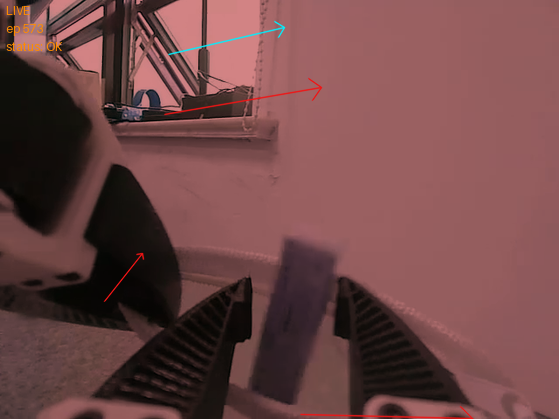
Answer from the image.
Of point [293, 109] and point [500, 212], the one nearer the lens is point [500, 212].
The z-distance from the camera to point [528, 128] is 13.9 inches.
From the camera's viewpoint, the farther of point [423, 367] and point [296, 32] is point [296, 32].
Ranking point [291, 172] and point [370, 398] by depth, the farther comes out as point [291, 172].
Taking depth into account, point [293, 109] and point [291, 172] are 3.4 inches apart.
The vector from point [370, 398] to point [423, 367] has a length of 0.6 inches.
